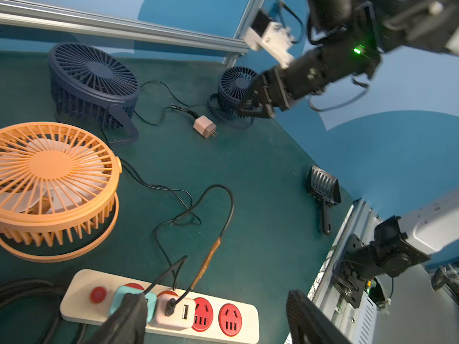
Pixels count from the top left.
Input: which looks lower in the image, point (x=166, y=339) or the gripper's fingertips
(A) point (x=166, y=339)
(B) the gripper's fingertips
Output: (A) point (x=166, y=339)
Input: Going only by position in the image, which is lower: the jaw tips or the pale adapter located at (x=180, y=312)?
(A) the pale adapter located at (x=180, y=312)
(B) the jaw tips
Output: (A) the pale adapter located at (x=180, y=312)
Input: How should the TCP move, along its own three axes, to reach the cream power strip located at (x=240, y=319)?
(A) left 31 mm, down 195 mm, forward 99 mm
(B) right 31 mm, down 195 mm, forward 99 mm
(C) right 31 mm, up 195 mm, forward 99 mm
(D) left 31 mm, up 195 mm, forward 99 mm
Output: (B) right 31 mm, down 195 mm, forward 99 mm
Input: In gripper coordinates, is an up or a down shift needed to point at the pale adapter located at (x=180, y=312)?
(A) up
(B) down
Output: (B) down
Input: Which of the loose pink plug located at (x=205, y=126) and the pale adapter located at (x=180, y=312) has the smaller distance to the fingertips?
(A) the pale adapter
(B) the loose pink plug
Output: (A) the pale adapter
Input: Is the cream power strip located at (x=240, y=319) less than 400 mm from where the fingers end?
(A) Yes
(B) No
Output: (A) Yes
